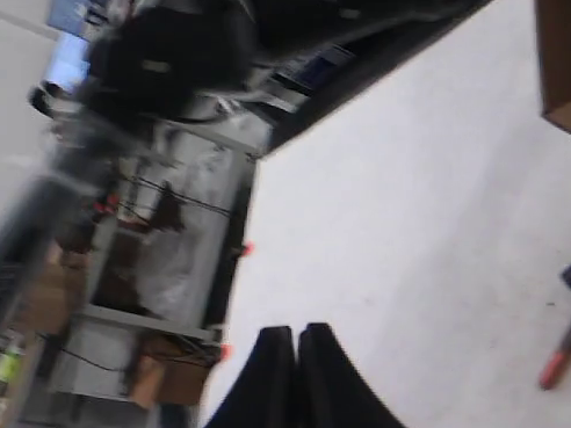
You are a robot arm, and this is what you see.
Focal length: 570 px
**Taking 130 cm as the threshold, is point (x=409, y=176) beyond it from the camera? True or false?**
false

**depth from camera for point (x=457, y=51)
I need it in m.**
roughly 0.57 m

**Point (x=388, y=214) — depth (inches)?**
roughly 23 in

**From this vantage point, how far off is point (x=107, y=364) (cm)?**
roughly 261 cm

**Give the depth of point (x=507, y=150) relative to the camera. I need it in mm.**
roughly 468 mm

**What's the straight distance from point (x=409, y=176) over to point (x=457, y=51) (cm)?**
roughly 13 cm

